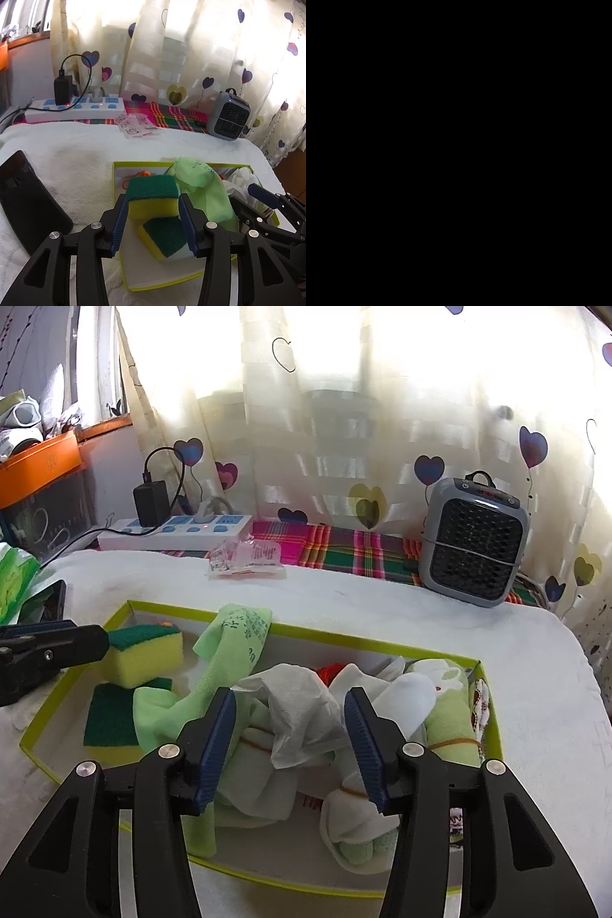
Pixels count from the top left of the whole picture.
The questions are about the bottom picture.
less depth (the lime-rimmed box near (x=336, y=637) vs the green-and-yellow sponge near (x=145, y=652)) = the green-and-yellow sponge
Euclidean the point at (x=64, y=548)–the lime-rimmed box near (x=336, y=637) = 53 cm
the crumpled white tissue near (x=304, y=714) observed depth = 12 cm
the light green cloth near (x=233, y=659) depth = 13 cm
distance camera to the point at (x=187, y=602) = 26 cm
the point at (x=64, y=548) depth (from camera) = 39 cm
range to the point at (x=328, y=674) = 18 cm
